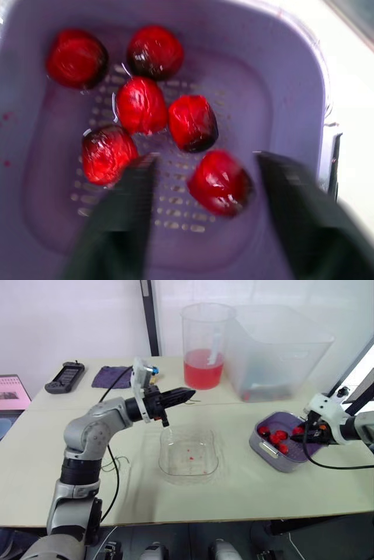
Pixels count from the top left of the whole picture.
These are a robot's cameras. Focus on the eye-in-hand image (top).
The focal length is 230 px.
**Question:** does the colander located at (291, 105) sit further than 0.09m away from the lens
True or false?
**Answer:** true

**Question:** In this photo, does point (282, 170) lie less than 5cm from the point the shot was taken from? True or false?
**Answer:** false

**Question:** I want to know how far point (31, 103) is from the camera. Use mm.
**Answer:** 123mm

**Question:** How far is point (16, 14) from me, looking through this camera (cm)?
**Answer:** 9.5cm

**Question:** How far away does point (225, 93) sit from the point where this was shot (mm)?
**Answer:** 151mm

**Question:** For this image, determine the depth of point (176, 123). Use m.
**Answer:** 0.127m

